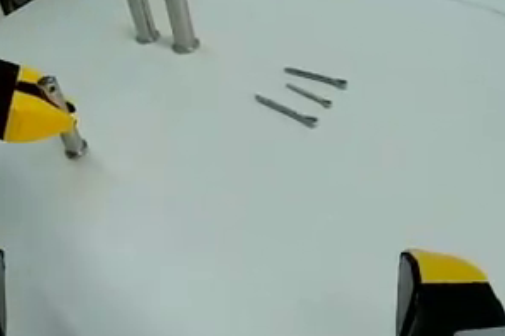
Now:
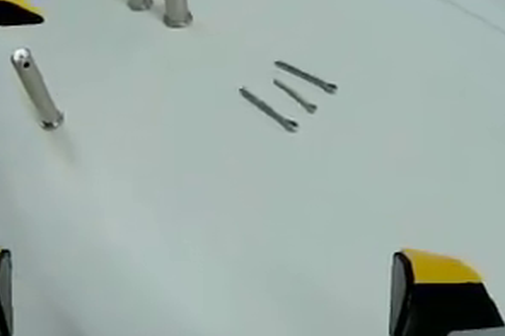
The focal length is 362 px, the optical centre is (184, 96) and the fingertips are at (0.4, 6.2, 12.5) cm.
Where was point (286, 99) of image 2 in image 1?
[300, 99]
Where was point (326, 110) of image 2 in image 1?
[340, 105]
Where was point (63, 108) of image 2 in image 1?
[86, 137]
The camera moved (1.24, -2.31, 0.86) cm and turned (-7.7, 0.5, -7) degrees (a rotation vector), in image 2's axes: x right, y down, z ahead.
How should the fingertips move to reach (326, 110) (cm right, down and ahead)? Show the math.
Same point in image 1: (340, 105)
Lens distortion: significant, but it mostly cancels in the depth
Corrected for the turn = (340, 105) rotated by (7.7, -0.5, 7) degrees = (337, 75)
Parallax in y = 75 - 110 = -35 px
Pixels from centre = 75 - 96 = -21 px
Depth = (focal length * move down - pixels from centre * move ahead) / parallax = (362 * (-2.31) - (-21) * 0.86) / (-35) = (-836.22 - (-18.06)) / (-35) = -818.16 / (-35) = 23.4 cm
Right of the camera ≈ 9.8 cm
Down from the camera ≈ 0.9 cm
From the fingertips = (right, down, depth) - fingertips = (9.8, 0.9, 23.4) - (0.4, 6.2, 12.5) = (9.4, -5.3, 10.9) cm
Between the fingers? no
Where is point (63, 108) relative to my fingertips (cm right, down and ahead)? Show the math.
Same point in image 1: (86, 137)
Lens distortion: small
Corrected for the turn = (86, 137) rotated by (7.7, -0.5, 7) degrees = (82, 76)
Parallax in y = 76 - 108 = -32 px
Pixels from centre = 76 - 96 = -20 px
Depth = (focal length * move down - pixels from centre * move ahead) / parallax = (362 * (-2.31) - (-20) * 0.86) / (-32) = (-836.22 - (-17.2)) / (-32) = -819.02 / (-32) = 25.6 cm
Right of the camera ≈ -8.9 cm
Down from the camera ≈ 0.9 cm
From the fingertips = (right, down, depth) - fingertips = (-8.9, 0.9, 25.6) - (0.4, 6.2, 12.5) = (-9.3, -5.3, 13.1) cm
Between the fingers? no
